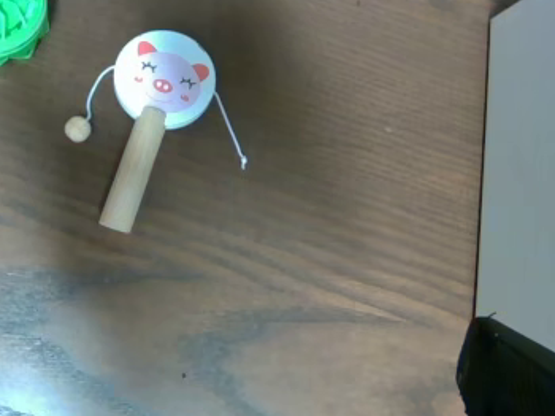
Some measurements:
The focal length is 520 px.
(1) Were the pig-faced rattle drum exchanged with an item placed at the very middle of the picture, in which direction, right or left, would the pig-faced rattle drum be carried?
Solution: Right.
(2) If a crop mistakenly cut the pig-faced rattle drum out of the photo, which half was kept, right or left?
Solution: Right.
